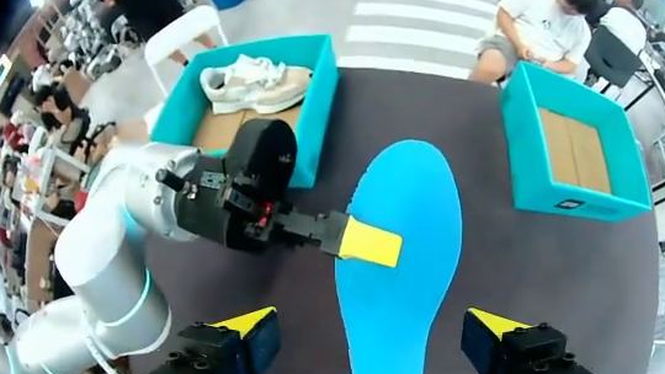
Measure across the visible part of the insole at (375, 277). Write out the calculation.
Physical size ≈ 8.0 cm
Edge pixels: (335, 268), (445, 295)
Size in the image = sqrt((445 - 335)^2 + (295 - 268)^2) = 113 px
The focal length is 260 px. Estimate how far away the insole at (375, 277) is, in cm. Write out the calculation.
Depth = focal length * physical size / size in the image = 260 * 8.0 / 113 = 18.4 cm
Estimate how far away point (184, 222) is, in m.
0.169
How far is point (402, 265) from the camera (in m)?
0.176
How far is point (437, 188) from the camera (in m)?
0.189
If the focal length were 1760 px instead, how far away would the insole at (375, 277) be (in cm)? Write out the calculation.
Depth = focal length * physical size / size in the image = 1760 * 8.0 / 113 = 124.6 cm
